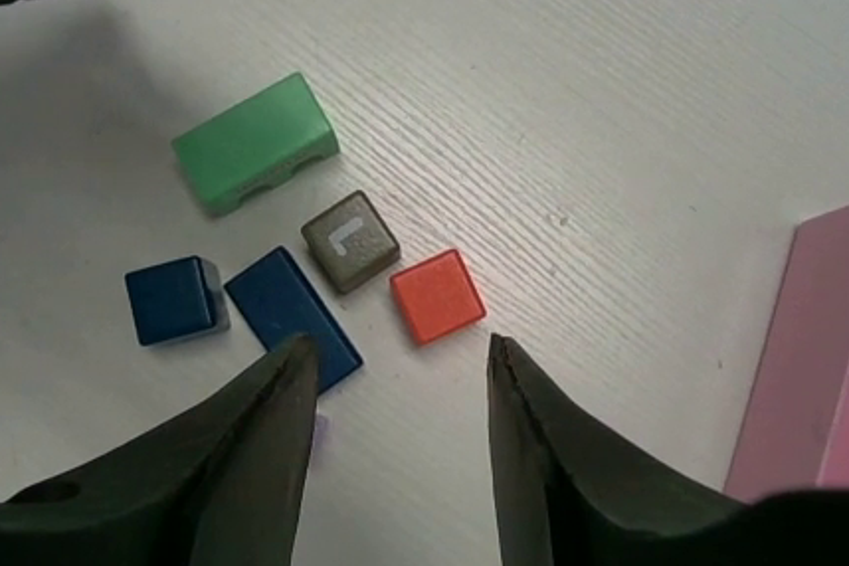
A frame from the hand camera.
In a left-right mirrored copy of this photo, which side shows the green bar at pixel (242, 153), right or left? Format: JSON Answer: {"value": "right"}
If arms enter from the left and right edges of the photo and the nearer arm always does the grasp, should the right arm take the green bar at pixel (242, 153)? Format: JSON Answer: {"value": "no"}
